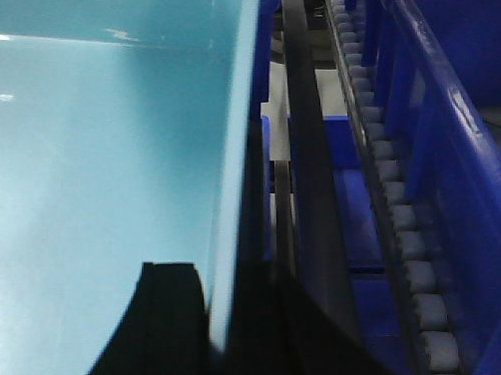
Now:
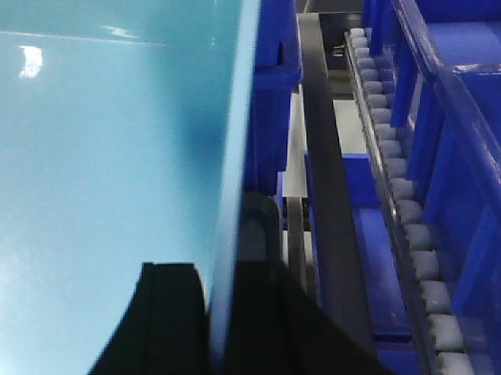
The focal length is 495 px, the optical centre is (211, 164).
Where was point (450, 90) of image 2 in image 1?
[403, 8]
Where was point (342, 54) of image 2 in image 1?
[322, 14]
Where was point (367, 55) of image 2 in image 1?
[343, 11]
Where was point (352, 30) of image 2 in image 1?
out of view
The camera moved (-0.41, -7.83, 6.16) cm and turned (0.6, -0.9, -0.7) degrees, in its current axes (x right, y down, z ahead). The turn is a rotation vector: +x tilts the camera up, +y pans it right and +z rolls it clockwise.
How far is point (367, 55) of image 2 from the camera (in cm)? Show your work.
Match in image 1: (343, 11)
Lens distortion: small
With the camera's turn undone = (343, 11) rotated by (-0.6, 0.9, 0.7) degrees = (353, 18)
Shift in y = 18 − 55 = -37 px
Pixels from centre = 18 − 164 = -146 px
Depth = (focal length × move down − pixels from centre × move ahead) ÷ shift = (495 × (-7.83) − (-146) × 6.16) ÷ (-37) = (-3875.85 − (-899.36)) ÷ (-37) = -2976.49 ÷ (-37) = 80.4 cm
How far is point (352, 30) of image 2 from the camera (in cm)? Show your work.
Match in image 1: out of view, so can't triangulate
Depth ≈ 90.6 cm
